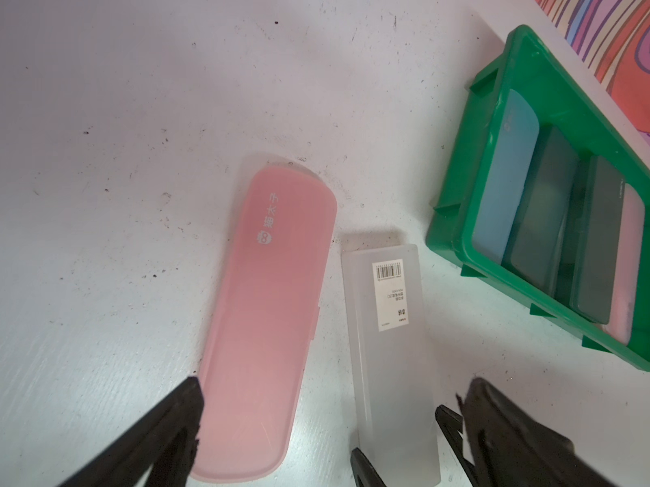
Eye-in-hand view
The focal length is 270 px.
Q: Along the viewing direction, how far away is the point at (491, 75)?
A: 28.3 cm
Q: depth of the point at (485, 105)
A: 28.0 cm
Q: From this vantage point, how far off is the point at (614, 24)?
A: 40.3 cm
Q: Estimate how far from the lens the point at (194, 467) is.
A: 19.7 cm
